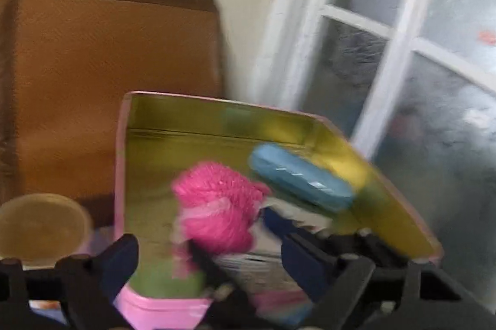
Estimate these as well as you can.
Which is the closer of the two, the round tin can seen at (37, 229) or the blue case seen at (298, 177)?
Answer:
The round tin can.
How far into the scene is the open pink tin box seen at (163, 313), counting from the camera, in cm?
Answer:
Approximately 17.4 cm.
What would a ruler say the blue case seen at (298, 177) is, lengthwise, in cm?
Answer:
Approximately 14.2 cm.
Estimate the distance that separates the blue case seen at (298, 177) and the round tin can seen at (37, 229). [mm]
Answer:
Approximately 294 mm.
